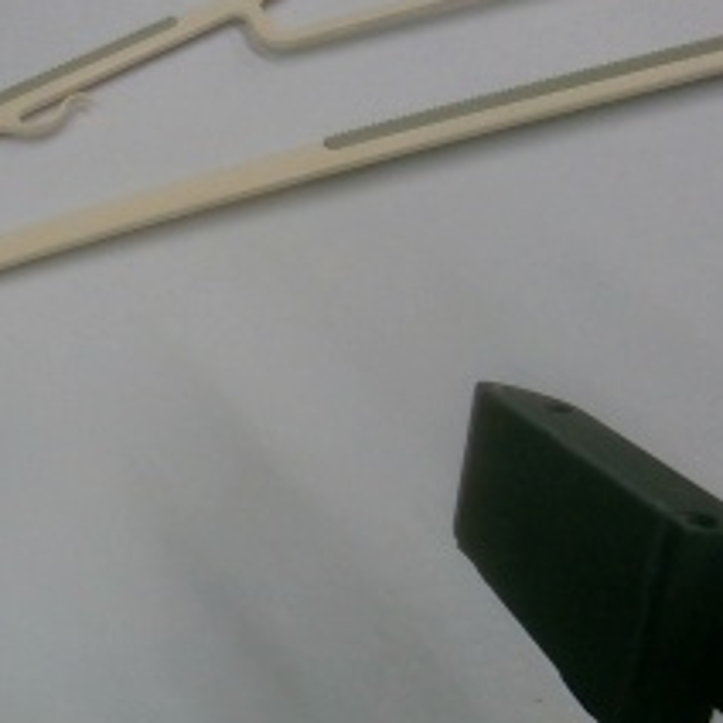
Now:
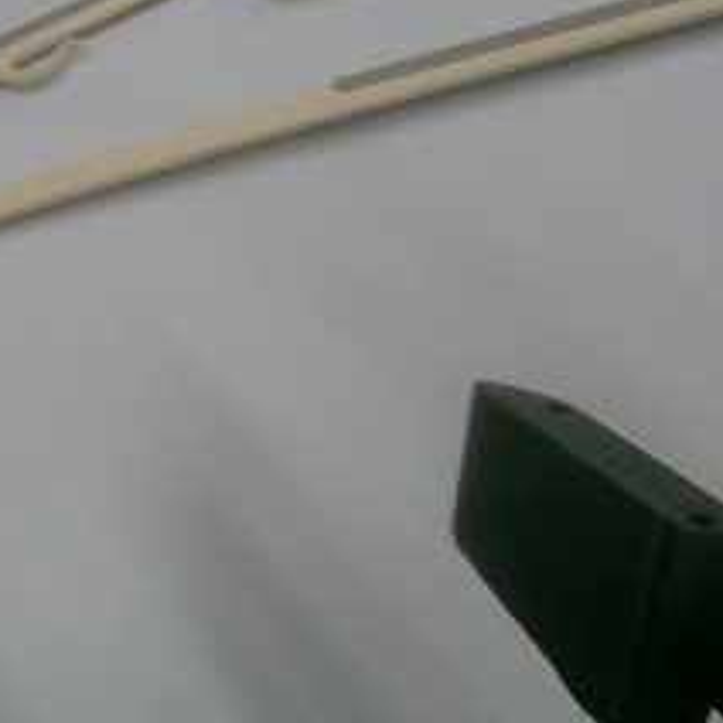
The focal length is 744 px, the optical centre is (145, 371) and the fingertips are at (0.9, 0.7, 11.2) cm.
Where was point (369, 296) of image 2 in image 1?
[363, 337]
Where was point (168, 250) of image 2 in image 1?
[169, 295]
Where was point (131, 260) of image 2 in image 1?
[133, 304]
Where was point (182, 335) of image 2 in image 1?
[184, 372]
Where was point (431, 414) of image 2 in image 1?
[431, 434]
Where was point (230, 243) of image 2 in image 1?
[227, 289]
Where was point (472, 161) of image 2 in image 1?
[456, 215]
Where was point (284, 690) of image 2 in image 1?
[280, 699]
